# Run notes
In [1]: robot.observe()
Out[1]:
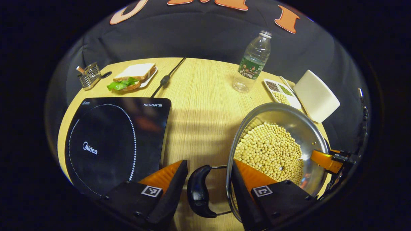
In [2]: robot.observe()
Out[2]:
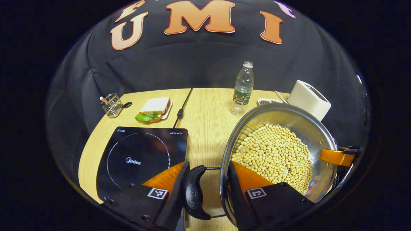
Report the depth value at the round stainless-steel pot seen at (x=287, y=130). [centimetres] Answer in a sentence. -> The depth is 19.4 centimeters.
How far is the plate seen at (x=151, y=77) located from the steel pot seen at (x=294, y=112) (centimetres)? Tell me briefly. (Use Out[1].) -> Best guess: 38.3 centimeters.
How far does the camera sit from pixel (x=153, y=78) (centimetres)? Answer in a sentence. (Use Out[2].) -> Pixel (x=153, y=78) sits about 59.1 centimeters away.
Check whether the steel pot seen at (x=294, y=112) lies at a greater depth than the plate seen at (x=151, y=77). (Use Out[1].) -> No
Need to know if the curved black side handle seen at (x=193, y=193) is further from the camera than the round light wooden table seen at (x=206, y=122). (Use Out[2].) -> No
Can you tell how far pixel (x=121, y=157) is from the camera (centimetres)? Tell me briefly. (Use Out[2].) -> 19.2 centimeters from the camera.
